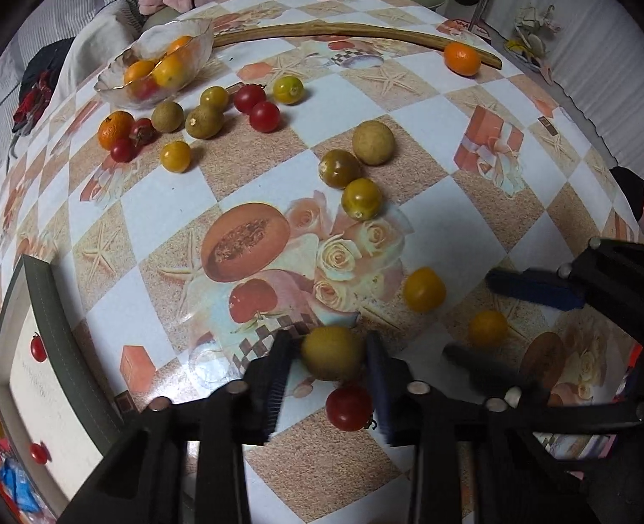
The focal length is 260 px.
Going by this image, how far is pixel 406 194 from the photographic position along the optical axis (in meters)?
0.15

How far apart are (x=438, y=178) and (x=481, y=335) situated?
0.10 meters

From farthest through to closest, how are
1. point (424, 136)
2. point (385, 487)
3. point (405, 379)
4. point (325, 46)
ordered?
point (325, 46) > point (424, 136) > point (385, 487) > point (405, 379)

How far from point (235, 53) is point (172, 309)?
9.75 inches

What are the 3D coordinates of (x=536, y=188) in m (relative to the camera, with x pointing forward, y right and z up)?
(0.150, 0.169, 0.060)

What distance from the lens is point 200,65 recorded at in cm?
16.7

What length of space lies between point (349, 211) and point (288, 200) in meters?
0.04

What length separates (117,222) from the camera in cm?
14.6

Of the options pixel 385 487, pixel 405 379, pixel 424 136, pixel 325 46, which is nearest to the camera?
pixel 405 379

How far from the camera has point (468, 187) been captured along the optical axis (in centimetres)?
14.8

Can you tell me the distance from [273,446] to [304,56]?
29.6cm

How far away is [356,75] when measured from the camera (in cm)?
17.8

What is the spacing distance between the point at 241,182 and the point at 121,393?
157mm

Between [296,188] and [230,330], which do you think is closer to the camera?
[230,330]

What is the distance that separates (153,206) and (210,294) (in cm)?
7.8

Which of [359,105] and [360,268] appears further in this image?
[359,105]

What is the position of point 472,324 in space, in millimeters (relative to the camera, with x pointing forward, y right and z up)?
(120, 79, -33)

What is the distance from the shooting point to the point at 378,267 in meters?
0.14

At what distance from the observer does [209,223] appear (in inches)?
5.63

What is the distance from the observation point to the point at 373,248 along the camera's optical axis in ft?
0.45

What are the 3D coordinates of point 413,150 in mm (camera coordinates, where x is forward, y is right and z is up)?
(156, 60, 74)

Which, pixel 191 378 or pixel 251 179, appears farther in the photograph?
pixel 251 179

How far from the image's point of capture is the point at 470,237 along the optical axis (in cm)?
13.9
